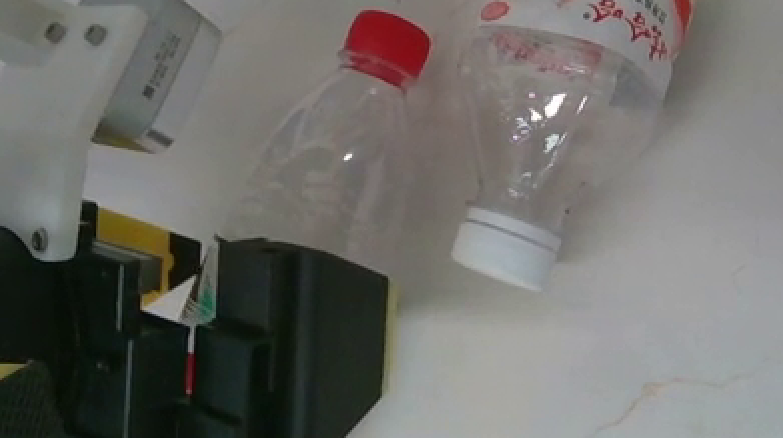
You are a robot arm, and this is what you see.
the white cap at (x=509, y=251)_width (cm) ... 2
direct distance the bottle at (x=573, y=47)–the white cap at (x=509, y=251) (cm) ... 6
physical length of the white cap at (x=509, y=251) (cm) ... 3
